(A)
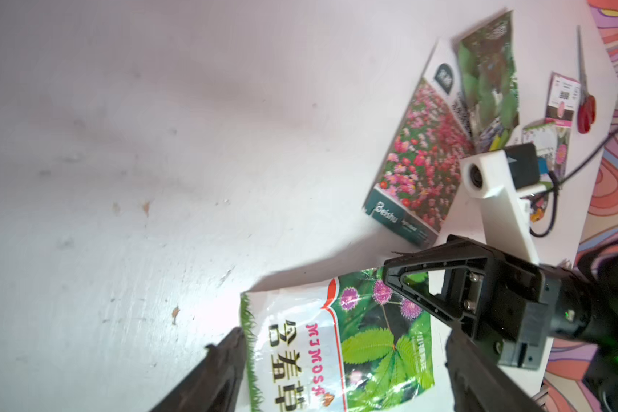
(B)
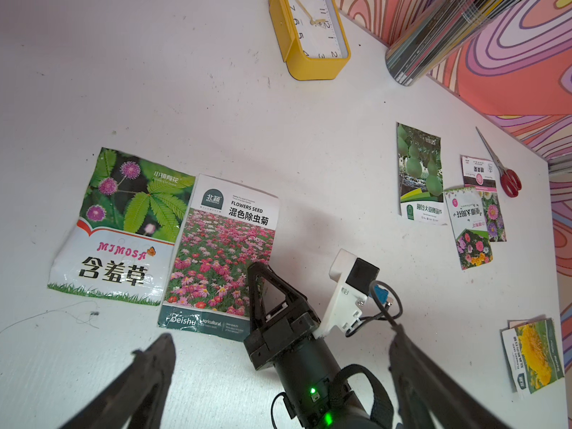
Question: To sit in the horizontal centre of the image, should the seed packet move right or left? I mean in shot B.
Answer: Right.

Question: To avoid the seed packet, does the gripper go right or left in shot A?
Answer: Left.

